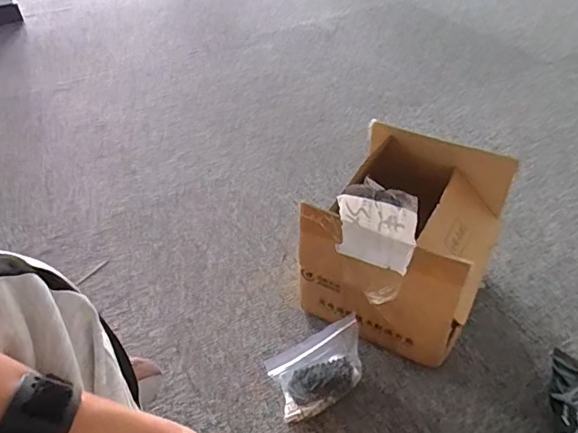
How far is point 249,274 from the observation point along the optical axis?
2.177 ft

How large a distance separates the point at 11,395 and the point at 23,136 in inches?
29.45

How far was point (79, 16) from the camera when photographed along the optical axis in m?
1.340

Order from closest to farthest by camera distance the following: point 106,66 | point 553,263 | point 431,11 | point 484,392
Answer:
point 484,392, point 553,263, point 106,66, point 431,11

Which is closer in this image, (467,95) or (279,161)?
(279,161)

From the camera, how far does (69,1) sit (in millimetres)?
1457

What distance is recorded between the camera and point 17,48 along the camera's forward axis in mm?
1167

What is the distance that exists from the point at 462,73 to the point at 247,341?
800 millimetres

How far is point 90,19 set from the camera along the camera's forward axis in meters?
1.317

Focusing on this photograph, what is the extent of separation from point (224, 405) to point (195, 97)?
26.96 inches

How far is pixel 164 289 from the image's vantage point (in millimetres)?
648

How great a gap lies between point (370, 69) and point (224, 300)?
69.3cm

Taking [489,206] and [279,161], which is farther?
[279,161]

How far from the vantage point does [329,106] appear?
98.4 centimetres

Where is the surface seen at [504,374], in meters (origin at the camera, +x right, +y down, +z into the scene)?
(0.240, 0.176, 0.550)

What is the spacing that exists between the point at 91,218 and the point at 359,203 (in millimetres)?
462

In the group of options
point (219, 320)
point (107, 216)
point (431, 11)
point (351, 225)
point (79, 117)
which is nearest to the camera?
point (351, 225)

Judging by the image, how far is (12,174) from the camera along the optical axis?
83.3 centimetres

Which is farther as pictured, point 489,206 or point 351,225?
point 489,206

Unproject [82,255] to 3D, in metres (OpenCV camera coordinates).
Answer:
(-0.290, 0.056, 0.695)

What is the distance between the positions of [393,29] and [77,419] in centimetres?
119.7

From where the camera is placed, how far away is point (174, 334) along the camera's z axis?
593mm

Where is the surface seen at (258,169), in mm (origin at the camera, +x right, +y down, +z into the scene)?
(-52, -79, 832)
